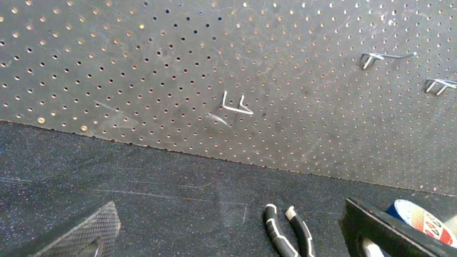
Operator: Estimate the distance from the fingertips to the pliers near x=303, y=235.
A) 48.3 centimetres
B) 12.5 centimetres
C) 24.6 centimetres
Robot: C) 24.6 centimetres
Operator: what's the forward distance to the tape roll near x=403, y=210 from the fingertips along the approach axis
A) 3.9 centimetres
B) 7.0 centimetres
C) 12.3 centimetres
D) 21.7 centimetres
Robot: D) 21.7 centimetres
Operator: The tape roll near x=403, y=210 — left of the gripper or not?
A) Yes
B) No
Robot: B) No
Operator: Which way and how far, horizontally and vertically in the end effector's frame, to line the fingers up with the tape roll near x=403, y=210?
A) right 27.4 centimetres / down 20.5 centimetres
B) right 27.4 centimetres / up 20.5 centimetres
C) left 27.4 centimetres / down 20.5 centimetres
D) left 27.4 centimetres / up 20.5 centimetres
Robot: A) right 27.4 centimetres / down 20.5 centimetres
